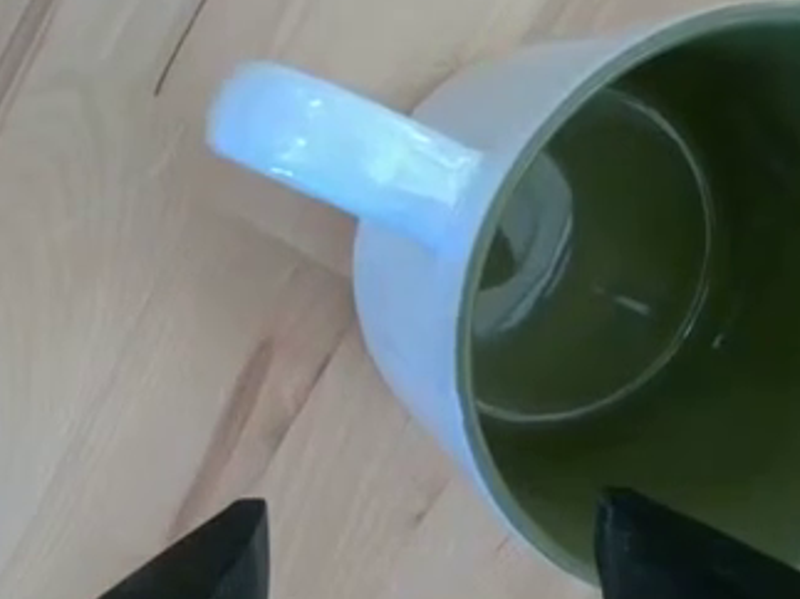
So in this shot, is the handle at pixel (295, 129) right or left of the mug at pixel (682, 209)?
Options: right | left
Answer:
left
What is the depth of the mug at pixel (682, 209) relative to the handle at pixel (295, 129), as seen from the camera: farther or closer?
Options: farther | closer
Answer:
farther
